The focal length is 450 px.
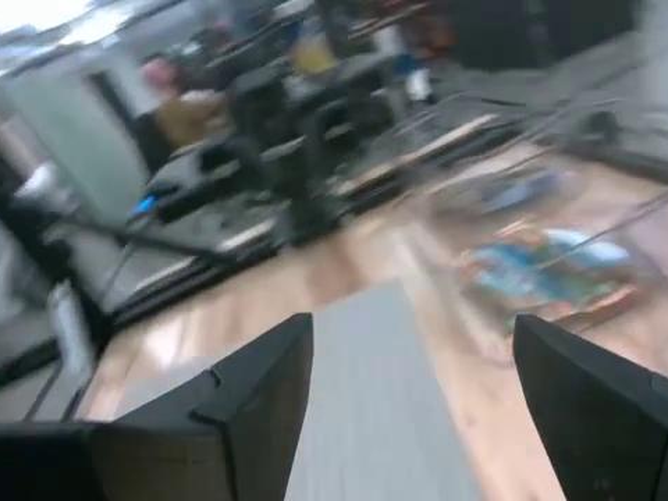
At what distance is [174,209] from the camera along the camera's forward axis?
42.91 inches

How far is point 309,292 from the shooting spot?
23.19 inches

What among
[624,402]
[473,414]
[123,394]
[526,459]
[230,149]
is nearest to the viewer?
[624,402]

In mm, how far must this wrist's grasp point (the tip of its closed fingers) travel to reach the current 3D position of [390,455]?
265

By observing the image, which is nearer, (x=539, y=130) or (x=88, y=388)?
(x=88, y=388)

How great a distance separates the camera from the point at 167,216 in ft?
3.573

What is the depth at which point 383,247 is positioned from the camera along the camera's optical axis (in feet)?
2.008

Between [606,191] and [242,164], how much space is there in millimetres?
425

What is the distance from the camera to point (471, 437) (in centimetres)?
31.7

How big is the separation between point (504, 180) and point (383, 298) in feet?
0.743

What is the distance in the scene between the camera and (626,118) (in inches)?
24.09

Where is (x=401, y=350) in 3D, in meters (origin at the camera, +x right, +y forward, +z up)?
(0.065, 0.426, -0.095)

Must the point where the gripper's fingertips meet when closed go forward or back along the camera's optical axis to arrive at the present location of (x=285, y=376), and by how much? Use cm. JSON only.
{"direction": "back", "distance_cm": 2.5}

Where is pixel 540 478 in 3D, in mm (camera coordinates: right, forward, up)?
(130, 272, -143)

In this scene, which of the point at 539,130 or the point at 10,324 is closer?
the point at 539,130

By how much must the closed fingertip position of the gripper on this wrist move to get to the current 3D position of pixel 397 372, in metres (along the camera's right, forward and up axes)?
(0.038, 0.296, -0.091)

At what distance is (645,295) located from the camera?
0.350 m

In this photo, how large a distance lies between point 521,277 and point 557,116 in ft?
1.362

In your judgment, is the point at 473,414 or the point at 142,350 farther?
the point at 142,350

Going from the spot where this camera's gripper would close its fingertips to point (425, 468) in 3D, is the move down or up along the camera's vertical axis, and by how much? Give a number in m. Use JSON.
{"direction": "down", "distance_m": 0.135}

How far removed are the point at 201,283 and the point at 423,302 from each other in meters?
0.397

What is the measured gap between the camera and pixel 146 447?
43 millimetres

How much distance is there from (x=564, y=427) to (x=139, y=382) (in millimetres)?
584

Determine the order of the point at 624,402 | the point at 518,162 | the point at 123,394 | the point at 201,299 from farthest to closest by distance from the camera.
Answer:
the point at 201,299 > the point at 518,162 > the point at 123,394 > the point at 624,402

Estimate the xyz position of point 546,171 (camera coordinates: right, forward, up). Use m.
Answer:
(0.270, 0.552, 0.100)

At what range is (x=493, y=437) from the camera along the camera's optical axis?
1.015ft
